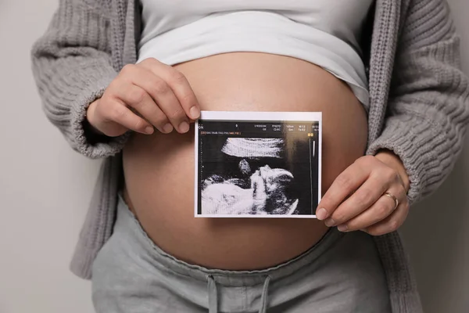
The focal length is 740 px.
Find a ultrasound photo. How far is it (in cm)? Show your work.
Pixel: (255, 169)
Edges: (198, 166), (316, 174)
Span in pixels = √((316 − 198)² + (174 − 166)²) = 118 px
Physical span ≈ 12.7 cm
Distance = focal length × physical span / span in pixels = 740 × 12.7 / 118 = 79.6 cm
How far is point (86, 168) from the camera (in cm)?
113.3
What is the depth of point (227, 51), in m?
0.836
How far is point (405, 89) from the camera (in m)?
0.955
